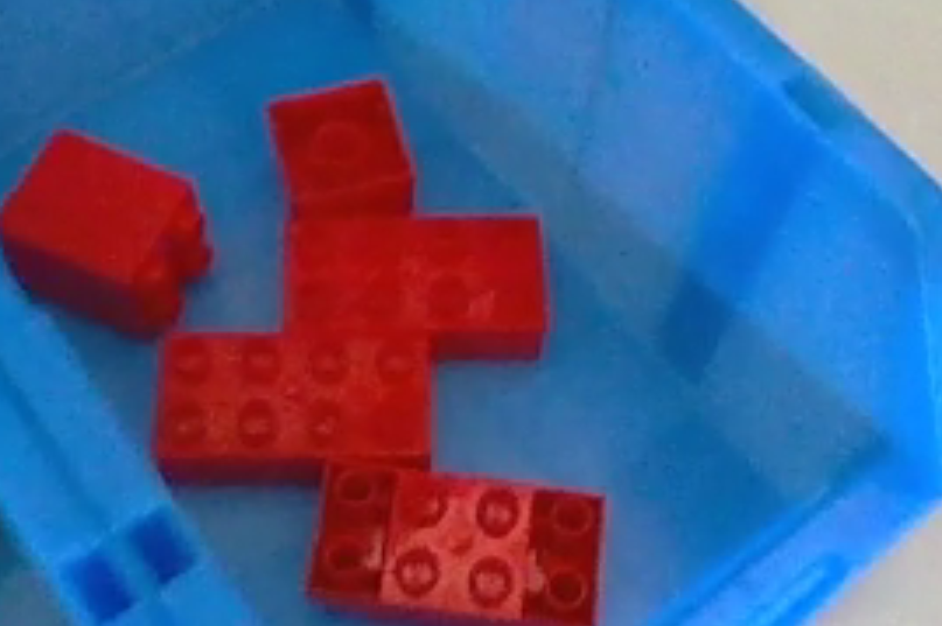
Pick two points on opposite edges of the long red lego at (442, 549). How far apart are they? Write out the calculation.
Actual size ≈ 6.2 cm
Opposite edges: (320, 533), (601, 571)
Size in pixels = √((601 - 320)² + (571 - 533)²) = 284 px
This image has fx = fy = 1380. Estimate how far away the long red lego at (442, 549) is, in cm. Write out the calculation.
Depth = focal length × actual size / size in pixels = 1380 × 6.2 / 284 = 30.1 cm
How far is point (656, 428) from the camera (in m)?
0.336
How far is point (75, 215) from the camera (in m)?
0.323
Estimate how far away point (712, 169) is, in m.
0.283
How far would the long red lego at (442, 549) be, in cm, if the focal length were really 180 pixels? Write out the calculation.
Depth = focal length × actual size / size in pixels = 180 × 6.2 / 284 = 3.9 cm
